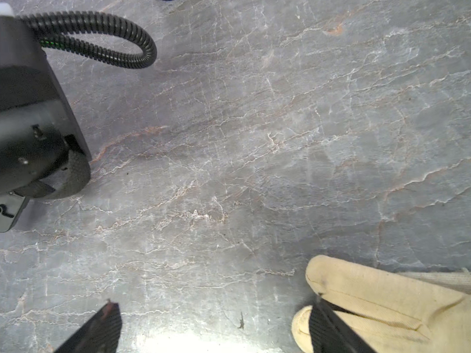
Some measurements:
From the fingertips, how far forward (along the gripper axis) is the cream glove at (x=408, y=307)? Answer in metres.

0.049 m ahead.

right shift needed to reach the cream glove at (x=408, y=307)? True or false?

true

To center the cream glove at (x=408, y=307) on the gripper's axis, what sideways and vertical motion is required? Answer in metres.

Move 0.144 m to the right and 0.057 m down.

